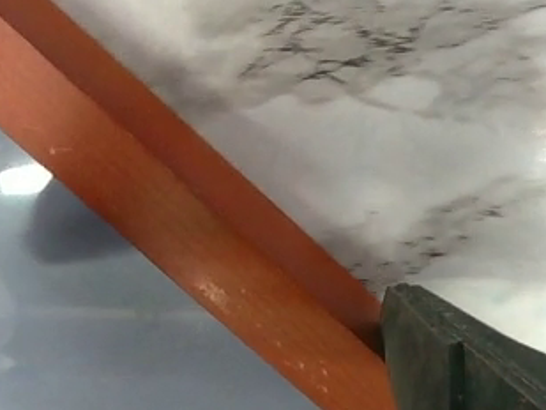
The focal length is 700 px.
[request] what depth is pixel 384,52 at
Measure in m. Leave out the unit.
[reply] 0.140
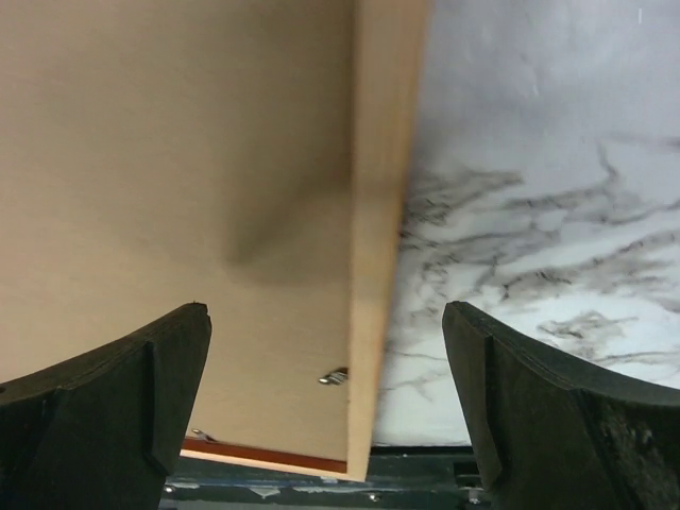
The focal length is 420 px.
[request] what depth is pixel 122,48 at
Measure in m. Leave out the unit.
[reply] 0.115
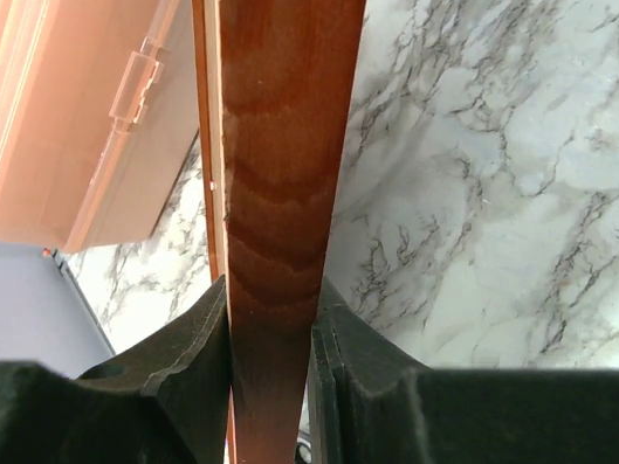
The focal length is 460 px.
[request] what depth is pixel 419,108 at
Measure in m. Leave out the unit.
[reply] 0.409
